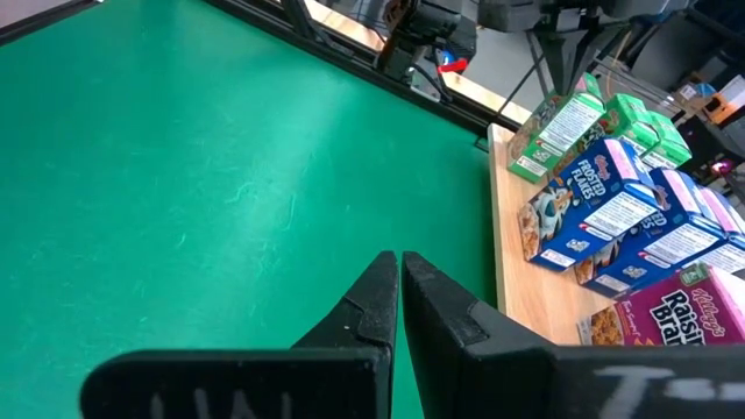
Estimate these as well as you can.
Query: Fingers open to 4 cm. Is the blue cereal box at column 596, row 199 narrow enough for them? Return JSON.
Result: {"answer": false}
Query: Vertically in the frame, which direction is the blue cereal box at column 596, row 199 from the pink carton at column 683, row 312: down or up? Return JSON.
Result: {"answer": "up"}
